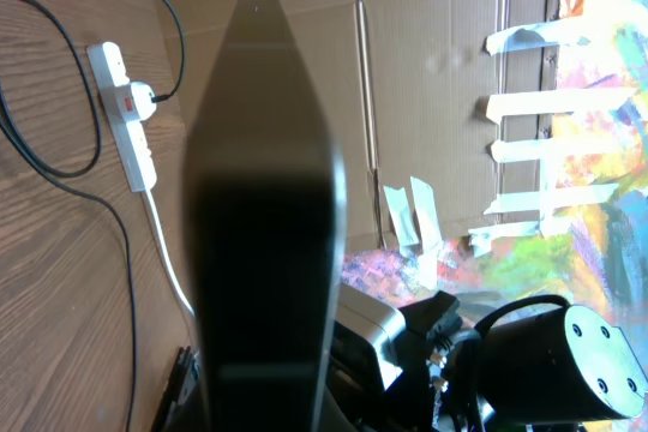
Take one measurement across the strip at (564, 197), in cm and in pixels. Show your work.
True size ≈ 30.8 cm
Endpoints: (491, 204), (611, 193)
Size in the image = sqrt((611 - 491)^2 + (204 - 193)^2) = 121 px
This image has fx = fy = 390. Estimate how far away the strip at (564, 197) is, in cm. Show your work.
Depth = focal length * true size / size in the image = 390 * 30.8 / 121 = 99.3 cm
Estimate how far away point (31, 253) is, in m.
0.347
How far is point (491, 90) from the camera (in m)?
0.898
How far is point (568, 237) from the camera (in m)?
1.042
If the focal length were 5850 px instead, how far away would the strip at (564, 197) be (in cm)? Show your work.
Depth = focal length * true size / size in the image = 5850 * 30.8 / 121 = 1489.1 cm
